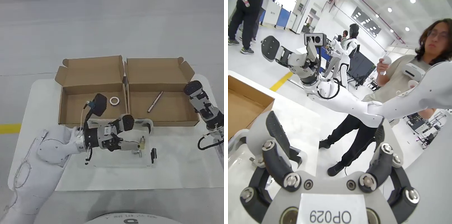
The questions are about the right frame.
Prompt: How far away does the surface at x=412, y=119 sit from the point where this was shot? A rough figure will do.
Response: 202 in

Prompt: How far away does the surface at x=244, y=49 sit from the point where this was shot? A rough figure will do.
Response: 65 in

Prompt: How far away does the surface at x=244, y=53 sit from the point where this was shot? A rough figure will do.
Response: 65 in

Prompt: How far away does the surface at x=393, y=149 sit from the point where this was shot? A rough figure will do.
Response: 3 in

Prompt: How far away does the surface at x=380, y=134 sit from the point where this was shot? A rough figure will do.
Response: 4 in

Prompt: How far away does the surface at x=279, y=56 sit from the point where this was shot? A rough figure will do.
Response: 10 in

